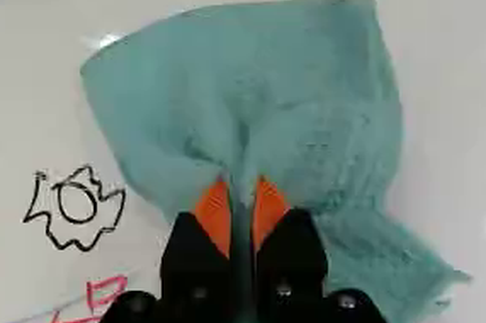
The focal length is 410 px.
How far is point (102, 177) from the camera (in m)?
0.232
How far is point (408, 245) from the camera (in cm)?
17.4
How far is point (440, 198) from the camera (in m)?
0.228
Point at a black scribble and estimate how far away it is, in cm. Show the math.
Pixel: (70, 228)
Edges: (34, 179), (109, 232)
Size in pixels = √((109 − 34)² + (232 − 179)²) = 92 px
Physical size ≈ 5.4 cm
Depth = focal length × physical size ÷ size in pixels = 410 × 5.4 ÷ 92 = 24.1 cm
